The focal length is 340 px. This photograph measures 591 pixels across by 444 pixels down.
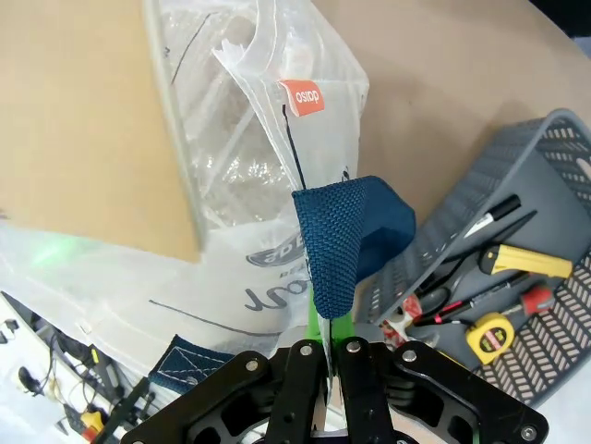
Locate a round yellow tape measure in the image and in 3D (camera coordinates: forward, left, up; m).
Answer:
[489,336], at (0.345, -0.241, -0.127)

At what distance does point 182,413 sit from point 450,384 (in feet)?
0.24

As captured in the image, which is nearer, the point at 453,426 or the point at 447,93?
the point at 453,426

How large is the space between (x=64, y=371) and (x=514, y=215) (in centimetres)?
156.3

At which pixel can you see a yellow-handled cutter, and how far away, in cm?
[526,262], 30.9 cm

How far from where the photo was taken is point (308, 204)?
10.5 cm

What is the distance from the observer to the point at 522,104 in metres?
0.29

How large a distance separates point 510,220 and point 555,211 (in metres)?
0.06

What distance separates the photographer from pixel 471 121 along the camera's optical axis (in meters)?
0.31

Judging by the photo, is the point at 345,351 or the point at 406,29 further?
the point at 406,29

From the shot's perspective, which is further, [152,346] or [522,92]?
[522,92]

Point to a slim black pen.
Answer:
(494,215)

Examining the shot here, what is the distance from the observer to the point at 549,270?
307 millimetres

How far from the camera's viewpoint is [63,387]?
3.712 feet

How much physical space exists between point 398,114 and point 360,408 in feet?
1.07

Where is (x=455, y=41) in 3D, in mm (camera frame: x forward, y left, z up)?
(298, -182, 209)

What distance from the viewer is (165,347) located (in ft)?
0.44

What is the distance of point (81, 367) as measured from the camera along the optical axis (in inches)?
43.11

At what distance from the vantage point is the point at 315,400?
0.08 m

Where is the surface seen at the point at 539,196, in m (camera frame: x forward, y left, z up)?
(0.305, -0.280, 0.039)

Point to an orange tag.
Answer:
[304,95]
